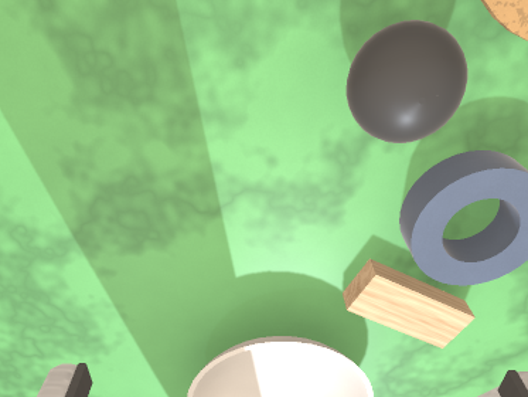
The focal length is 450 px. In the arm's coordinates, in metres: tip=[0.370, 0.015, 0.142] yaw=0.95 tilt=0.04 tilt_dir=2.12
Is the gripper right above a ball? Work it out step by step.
Ball: at (406, 81)
Where the gripper would land: (273, 180)
Error right in the image ~ 0.038 m
Error up in the image ~ 0.052 m
Image right, in the arm's axes = (cos(yaw), sin(yaw)) = (cos(0.95), sin(0.95)) = (0.582, 0.813)
Image up, in the arm's axes = (-sin(yaw), cos(yaw)) = (-0.813, 0.582)
Move = error right * image right + error up * image up = 0.038 * (0.582, 0.813) + 0.052 * (-0.813, 0.582) = (-0.020, 0.061) m
Goal = tip + move = (0.370, 0.015) + (-0.020, 0.061) = (0.350, 0.076) m
Length of the move = sqrt((-0.020)**2 + 0.061**2) = 0.064 m
Lined up (within 0.02 m)? 0.064 >= 0.02, so no
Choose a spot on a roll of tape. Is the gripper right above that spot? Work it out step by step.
Roll of tape: at (491, 243)
Where the gripper would land: (273, 180)
Error right in the image ~ 0.100 m
Error up in the image ~ -0.025 m
Image right, in the arm's axes = (cos(yaw), sin(yaw)) = (cos(0.95), sin(0.95)) = (0.582, 0.813)
Image up, in the arm's axes = (-sin(yaw), cos(yaw)) = (-0.813, 0.582)
Move = error right * image right + error up * image up = 0.100 * (0.582, 0.813) + (-0.025) * (-0.813, 0.582) = (0.079, 0.067) m
Goal = tip + move = (0.370, 0.015) + (0.079, 0.067) = (0.449, 0.082) m
Length of the move = sqrt(0.079**2 + 0.067**2) = 0.104 m
Lined up (within 0.02 m)? 0.104 >= 0.02, so no
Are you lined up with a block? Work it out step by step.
Block: at (406, 304)
Where the gripper would land: (273, 180)
Error right in the image ~ 0.069 m
Error up in the image ~ -0.060 m
Image right, in the arm's axes = (cos(yaw), sin(yaw)) = (cos(0.95), sin(0.95)) = (0.582, 0.813)
Image up, in the arm's axes = (-sin(yaw), cos(yaw)) = (-0.813, 0.582)
Move = error right * image right + error up * image up = 0.069 * (0.582, 0.813) + (-0.060) * (-0.813, 0.582) = (0.089, 0.021) m
Goal = tip + move = (0.370, 0.015) + (0.089, 0.021) = (0.459, 0.036) m
Length of the move = sqrt(0.089**2 + 0.021**2) = 0.091 m
Lined up (within 0.02 m)? 0.091 >= 0.02, so no
